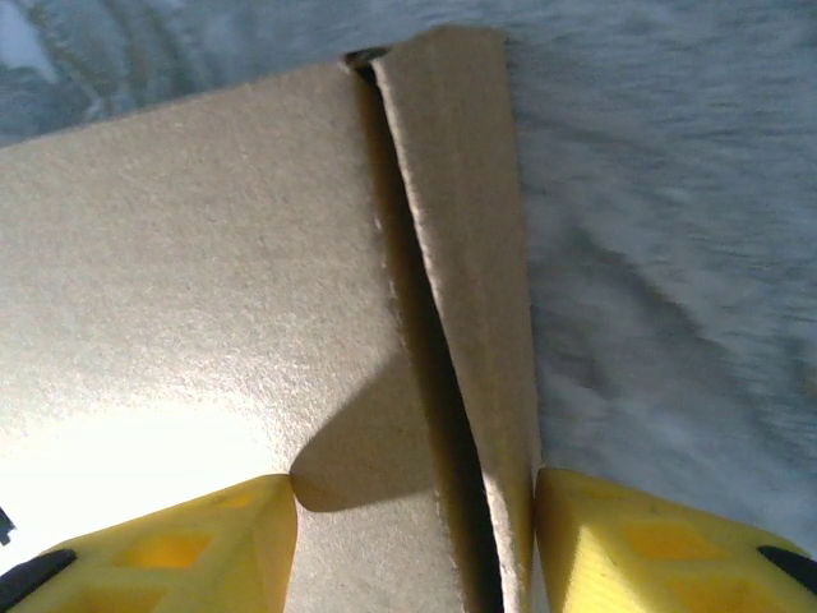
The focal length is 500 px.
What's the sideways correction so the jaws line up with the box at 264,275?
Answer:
left 2.4 centimetres
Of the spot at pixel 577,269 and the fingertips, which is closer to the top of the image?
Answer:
the spot at pixel 577,269
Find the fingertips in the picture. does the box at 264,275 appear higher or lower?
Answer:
higher
